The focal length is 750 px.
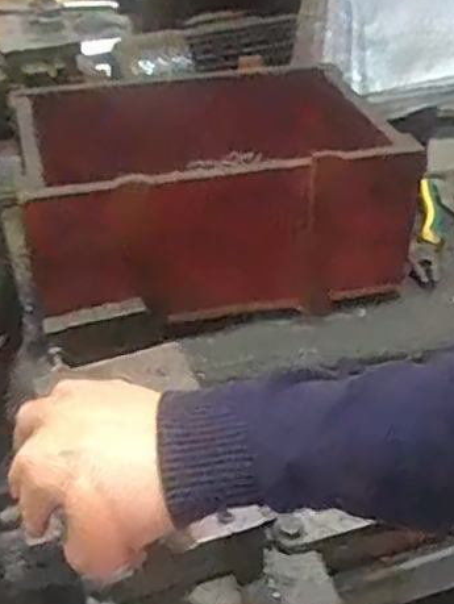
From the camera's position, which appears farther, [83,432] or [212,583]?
[212,583]

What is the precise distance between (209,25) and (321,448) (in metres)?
0.81

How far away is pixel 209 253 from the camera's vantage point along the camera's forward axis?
0.68 m

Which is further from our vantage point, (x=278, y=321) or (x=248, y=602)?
(x=278, y=321)

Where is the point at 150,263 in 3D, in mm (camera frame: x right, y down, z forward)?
(-69, -34, 675)

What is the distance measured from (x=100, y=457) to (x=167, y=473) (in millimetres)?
32

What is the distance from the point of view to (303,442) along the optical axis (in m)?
0.31

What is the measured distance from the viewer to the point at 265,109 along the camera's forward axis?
857mm

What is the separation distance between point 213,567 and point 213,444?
0.18 meters

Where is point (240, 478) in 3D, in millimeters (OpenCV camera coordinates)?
(6, 74, 311)

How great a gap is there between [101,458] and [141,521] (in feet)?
0.11

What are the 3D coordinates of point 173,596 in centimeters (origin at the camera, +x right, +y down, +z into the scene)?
(-3.3, 18.0, 44.4)

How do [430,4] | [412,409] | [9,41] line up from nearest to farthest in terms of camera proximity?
[412,409], [430,4], [9,41]

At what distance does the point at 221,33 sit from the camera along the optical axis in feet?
3.23

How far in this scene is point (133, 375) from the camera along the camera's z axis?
552 mm

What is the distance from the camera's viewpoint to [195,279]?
27.26 inches

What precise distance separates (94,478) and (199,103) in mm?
606

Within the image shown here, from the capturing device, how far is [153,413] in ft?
1.11

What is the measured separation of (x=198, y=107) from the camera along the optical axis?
33.51 inches

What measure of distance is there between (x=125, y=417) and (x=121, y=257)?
1.143 feet

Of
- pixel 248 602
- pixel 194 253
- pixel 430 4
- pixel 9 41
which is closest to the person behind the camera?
pixel 248 602

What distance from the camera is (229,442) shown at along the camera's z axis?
1.040 feet
